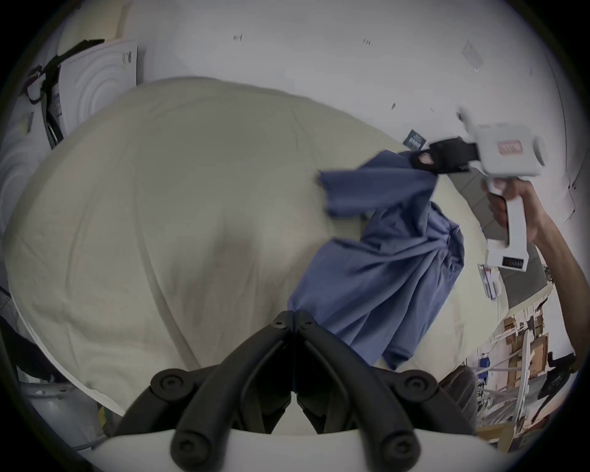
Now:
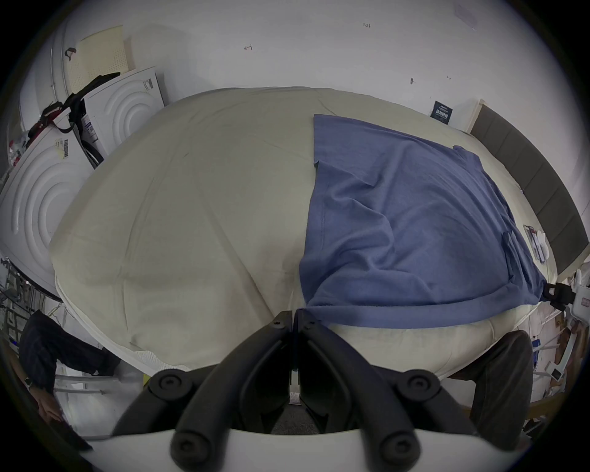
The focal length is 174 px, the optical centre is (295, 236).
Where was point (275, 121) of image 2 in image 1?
[237, 129]
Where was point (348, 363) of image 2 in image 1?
on the gripper
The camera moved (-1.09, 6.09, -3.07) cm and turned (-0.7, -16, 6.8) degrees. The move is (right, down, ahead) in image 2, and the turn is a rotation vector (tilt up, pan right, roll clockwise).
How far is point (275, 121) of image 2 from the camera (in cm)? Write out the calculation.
Same point in image 1: (237, 129)
Lens distortion: too large to triangulate
Depth by eye: about 36.1 cm
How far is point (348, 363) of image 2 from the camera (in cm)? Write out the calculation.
Same point in image 1: it moves with the camera, so can't triangulate
Depth by eye: about 5.4 cm
